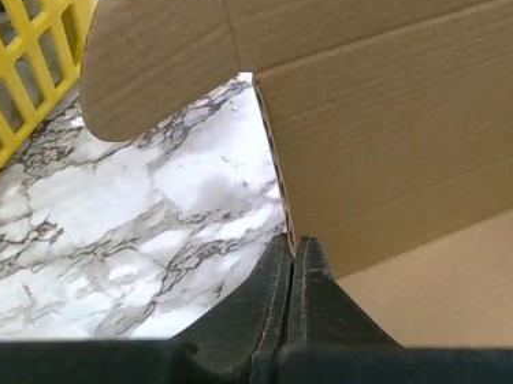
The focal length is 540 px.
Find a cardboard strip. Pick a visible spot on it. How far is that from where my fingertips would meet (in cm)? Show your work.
Where the fingertips would meet: at (298, 250), depth ~ 14.9 cm
Cardboard strip: at (160, 49), depth ~ 11.4 cm
Ahead = object depth - fingertip depth = 11.4 - 14.9 = -3.5 cm
Right of the fingertips ~ -2.8 cm
Down from the fingertips ~ -4.7 cm
Straight-line distance = sqrt(ahead**2 + right**2 + down**2) = sqrt((-3.5)**2 + (-2.8)**2 + (-4.7)**2) = 6.5 cm
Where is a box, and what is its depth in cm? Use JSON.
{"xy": [464, 29], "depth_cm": 14.8}
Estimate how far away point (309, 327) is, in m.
0.085
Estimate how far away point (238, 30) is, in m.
0.120
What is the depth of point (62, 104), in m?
0.274
